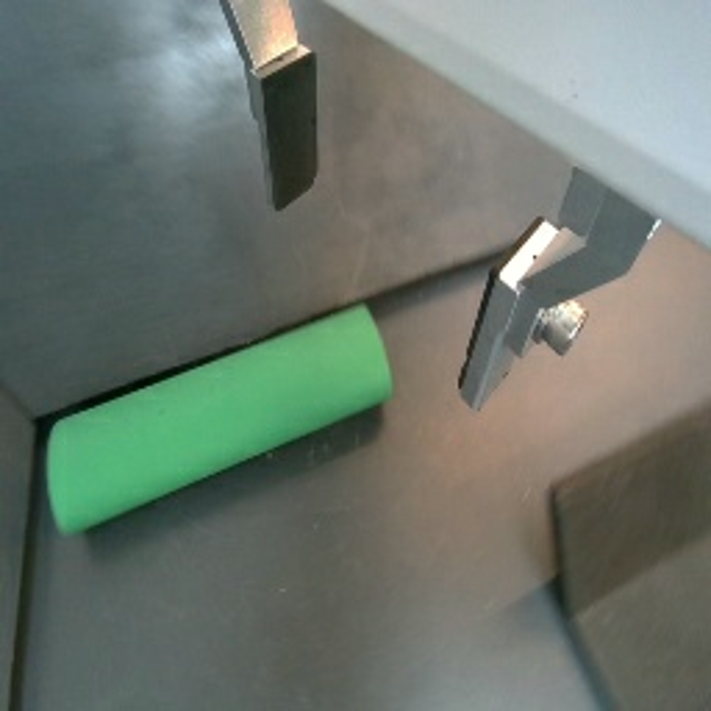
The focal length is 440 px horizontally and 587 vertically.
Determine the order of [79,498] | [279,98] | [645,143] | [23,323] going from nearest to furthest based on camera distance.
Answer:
[645,143], [279,98], [79,498], [23,323]

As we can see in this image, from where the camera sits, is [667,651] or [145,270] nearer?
[667,651]

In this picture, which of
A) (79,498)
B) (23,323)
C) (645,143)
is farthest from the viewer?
(23,323)

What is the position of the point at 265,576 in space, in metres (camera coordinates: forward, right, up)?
(0.185, -0.035, -0.070)

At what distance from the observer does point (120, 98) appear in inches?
8.58

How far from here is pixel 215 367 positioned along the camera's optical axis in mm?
204

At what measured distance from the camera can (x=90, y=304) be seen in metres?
0.218

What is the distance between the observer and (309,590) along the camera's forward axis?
0.182 m

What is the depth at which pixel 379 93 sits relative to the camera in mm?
247

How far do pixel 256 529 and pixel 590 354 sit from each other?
0.625ft

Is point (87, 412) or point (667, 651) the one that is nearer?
point (667, 651)

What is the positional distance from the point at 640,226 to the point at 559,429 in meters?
0.150

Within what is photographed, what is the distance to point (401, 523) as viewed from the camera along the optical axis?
0.640 feet

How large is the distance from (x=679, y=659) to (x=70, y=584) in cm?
24.2

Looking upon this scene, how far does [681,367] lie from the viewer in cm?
23.4

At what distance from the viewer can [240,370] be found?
0.202m

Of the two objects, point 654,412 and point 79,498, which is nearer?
point 79,498

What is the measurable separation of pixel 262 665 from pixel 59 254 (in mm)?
175

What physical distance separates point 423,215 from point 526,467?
0.120 metres

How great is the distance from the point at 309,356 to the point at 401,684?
0.108 meters

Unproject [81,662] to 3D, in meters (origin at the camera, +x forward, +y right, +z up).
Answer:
(0.169, -0.104, -0.090)

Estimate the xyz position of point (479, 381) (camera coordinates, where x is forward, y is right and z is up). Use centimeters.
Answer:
(12.8, 3.9, -0.5)

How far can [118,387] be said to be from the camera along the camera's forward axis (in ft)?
0.727
